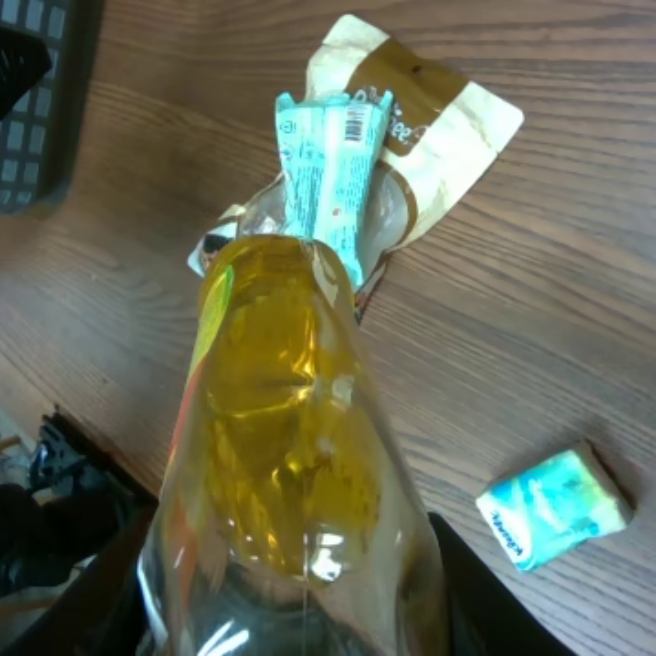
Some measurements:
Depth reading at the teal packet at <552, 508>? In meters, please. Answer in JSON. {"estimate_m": 0.34}
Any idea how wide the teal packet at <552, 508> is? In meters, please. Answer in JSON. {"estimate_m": 0.05}
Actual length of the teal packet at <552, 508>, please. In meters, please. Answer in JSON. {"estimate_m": 0.07}
